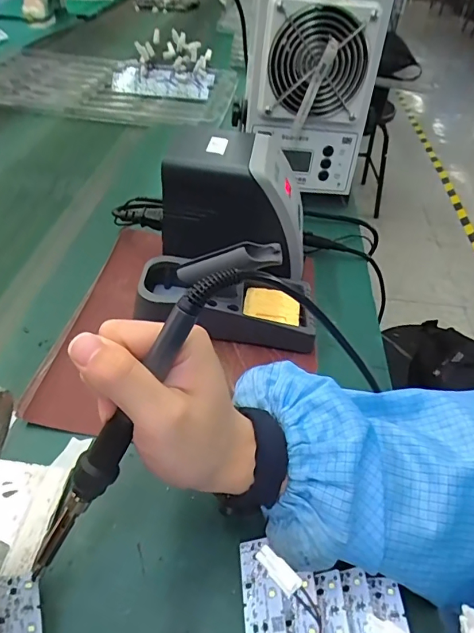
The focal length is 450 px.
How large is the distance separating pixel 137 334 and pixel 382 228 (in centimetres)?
212.8

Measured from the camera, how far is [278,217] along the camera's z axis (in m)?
0.45

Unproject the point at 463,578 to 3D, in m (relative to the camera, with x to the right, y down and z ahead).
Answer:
(0.140, 0.161, 0.279)

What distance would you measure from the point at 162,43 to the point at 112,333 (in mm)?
1043

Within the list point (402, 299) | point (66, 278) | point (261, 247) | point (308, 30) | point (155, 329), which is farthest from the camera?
point (402, 299)

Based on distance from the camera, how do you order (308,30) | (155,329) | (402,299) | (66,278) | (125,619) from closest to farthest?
(155,329) < (125,619) < (66,278) < (308,30) < (402,299)

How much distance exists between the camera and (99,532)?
0.972ft

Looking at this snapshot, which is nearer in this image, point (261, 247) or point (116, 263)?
point (261, 247)

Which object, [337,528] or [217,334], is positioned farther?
[217,334]

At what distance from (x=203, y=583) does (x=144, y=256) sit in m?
0.34

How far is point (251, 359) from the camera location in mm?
422

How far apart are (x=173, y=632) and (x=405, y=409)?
0.662ft

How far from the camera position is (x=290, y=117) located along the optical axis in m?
0.56

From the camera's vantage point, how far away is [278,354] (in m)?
0.43

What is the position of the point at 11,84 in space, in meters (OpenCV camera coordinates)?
(-0.466, -0.480, 0.938)

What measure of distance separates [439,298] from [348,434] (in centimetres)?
165.2

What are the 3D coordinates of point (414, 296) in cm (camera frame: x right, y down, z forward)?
(67.9, -7.8, 173.8)

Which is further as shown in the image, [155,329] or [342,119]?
[342,119]

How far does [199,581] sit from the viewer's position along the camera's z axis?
0.909 ft

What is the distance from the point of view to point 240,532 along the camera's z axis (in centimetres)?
29.2

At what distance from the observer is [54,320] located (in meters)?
0.42

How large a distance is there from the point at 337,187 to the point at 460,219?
1.90 m

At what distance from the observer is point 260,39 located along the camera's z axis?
1.772ft
